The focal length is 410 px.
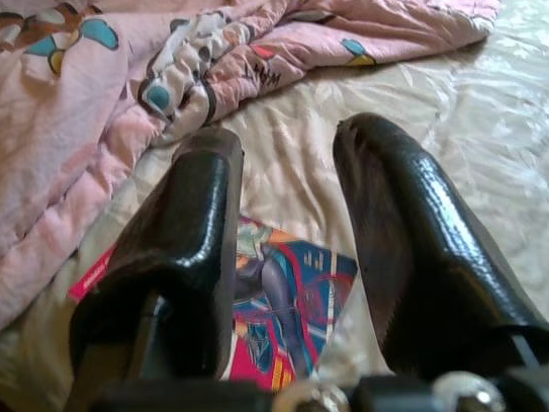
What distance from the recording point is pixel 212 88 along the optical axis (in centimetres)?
50.2

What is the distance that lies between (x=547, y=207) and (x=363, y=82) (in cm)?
29.9

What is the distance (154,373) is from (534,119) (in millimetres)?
669

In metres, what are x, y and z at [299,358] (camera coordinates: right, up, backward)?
(0.020, -0.121, -0.319)

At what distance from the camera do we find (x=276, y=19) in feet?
1.973

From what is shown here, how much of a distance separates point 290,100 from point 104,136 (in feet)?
0.797

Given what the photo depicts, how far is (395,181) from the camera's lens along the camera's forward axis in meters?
0.072

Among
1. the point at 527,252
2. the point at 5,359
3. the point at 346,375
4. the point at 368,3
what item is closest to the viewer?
the point at 346,375

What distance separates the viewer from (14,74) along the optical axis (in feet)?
1.435

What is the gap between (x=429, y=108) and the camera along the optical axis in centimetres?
58.1

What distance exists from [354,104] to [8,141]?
0.412 meters

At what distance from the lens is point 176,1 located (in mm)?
697

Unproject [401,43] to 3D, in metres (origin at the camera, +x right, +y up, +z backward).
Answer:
(0.204, 0.261, -0.651)

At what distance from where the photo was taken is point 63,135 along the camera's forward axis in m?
0.397

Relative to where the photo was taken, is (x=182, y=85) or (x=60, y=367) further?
(x=182, y=85)

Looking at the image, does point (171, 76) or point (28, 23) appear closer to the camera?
point (171, 76)

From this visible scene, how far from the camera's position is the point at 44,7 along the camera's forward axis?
652mm

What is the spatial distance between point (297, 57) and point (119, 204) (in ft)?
1.031

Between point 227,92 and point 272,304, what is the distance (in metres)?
0.276

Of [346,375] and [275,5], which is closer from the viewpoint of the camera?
[346,375]

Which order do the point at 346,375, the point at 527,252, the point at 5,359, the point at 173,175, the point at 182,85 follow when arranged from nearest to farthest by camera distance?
the point at 173,175 < the point at 346,375 < the point at 5,359 < the point at 527,252 < the point at 182,85

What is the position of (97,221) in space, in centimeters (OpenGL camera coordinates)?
(-17.5, -1.6, -40.7)

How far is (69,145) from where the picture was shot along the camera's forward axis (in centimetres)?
40.1
